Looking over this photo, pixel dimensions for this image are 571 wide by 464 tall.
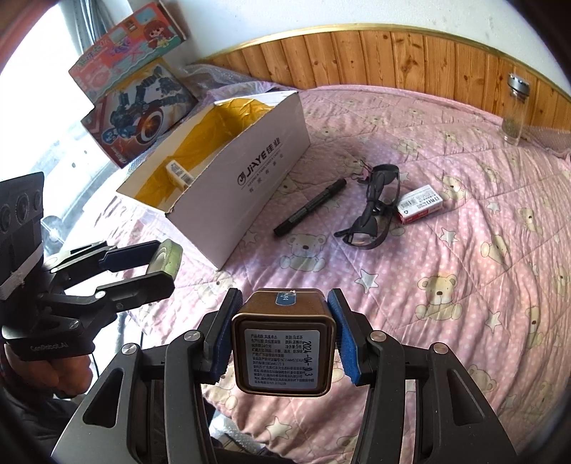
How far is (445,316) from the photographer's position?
17.7cm

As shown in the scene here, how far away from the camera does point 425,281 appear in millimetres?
207

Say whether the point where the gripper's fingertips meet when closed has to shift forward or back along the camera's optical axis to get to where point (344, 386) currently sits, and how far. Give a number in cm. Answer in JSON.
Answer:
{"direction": "forward", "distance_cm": 3.9}

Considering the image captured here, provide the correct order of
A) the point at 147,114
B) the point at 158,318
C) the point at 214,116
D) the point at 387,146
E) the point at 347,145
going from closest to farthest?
the point at 158,318 → the point at 387,146 → the point at 347,145 → the point at 214,116 → the point at 147,114

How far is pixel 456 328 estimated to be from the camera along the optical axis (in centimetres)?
16.4

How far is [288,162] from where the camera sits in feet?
1.19

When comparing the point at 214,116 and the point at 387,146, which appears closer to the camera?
the point at 387,146

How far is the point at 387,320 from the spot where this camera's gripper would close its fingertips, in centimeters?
13.7

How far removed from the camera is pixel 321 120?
47.2cm

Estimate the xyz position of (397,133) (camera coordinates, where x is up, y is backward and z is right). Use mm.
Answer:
(213, -375, 238)

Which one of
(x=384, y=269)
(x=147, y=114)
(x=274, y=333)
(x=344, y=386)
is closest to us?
(x=274, y=333)

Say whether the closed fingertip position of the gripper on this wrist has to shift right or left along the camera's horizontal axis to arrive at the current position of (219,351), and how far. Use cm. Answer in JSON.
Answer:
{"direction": "left", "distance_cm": 2.5}

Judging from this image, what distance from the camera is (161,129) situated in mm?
731

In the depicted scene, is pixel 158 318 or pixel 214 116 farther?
pixel 214 116

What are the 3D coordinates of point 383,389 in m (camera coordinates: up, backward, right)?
(-0.046, -0.049, 0.030)

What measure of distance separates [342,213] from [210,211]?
0.17 meters

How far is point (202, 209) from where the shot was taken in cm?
23.8

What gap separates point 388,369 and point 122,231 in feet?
1.91

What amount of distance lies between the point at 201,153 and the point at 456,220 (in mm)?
508

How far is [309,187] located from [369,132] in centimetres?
20.5

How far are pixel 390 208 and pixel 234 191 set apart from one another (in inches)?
7.98

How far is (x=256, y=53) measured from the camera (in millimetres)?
603

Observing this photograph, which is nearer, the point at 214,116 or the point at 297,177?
the point at 297,177

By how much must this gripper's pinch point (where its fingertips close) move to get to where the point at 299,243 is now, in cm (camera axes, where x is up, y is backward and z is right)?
(2.7, -15.5, 2.1)

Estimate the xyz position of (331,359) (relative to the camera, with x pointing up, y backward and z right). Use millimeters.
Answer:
(-56, -87, 22)

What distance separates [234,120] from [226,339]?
1.616 feet

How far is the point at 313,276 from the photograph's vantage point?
0.825ft
